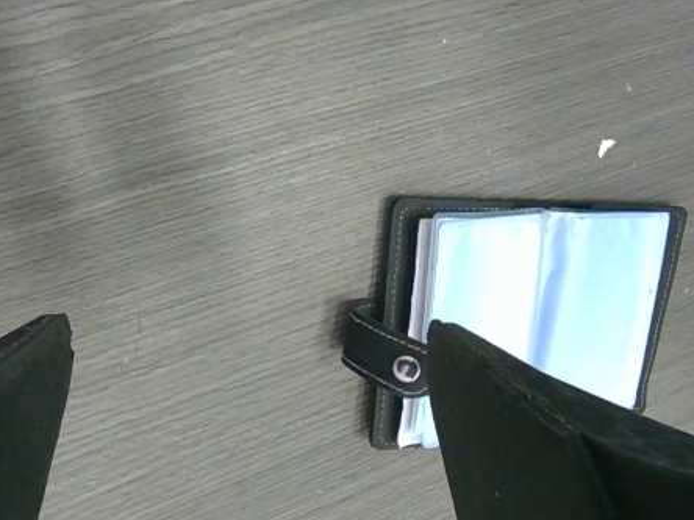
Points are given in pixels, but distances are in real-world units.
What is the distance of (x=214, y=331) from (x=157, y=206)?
0.171 ft

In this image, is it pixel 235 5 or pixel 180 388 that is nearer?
pixel 235 5

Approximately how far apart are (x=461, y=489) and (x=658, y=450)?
55 mm

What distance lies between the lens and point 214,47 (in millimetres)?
224

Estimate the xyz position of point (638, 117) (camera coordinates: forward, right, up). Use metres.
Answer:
(0.320, 0.129, 0.064)

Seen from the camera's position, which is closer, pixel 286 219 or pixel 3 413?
pixel 3 413

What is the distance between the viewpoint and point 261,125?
23.8cm

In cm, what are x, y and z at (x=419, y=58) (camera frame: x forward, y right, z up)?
(26.1, 2.7, 7.7)

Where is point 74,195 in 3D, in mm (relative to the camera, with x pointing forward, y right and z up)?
(213, -90, 21)

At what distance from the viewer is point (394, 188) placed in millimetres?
269

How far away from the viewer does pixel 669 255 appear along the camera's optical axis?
0.336 meters

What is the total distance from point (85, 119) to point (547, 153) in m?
0.192

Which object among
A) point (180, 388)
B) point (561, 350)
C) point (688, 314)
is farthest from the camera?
point (688, 314)

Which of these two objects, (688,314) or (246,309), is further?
(688,314)

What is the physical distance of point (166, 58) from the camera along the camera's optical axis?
0.711 ft

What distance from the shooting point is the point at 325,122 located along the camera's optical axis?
0.249 m

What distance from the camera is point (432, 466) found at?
0.311 m

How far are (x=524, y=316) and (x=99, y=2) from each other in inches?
8.22

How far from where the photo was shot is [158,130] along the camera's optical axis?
0.725 ft

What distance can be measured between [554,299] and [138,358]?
17.9 cm

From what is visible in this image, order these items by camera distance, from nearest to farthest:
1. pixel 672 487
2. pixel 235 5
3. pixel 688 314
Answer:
pixel 672 487, pixel 235 5, pixel 688 314

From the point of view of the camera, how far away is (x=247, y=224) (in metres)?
0.244

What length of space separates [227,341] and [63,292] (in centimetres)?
6.3
